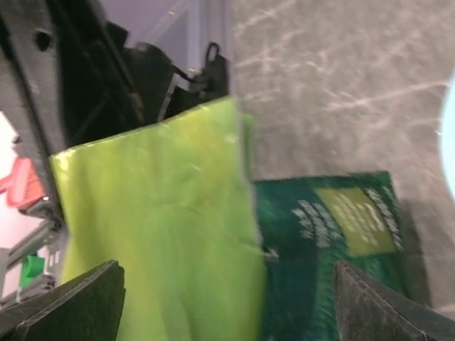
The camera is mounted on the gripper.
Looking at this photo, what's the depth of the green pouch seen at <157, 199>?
16.0 cm.
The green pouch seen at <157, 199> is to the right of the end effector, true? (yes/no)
No.
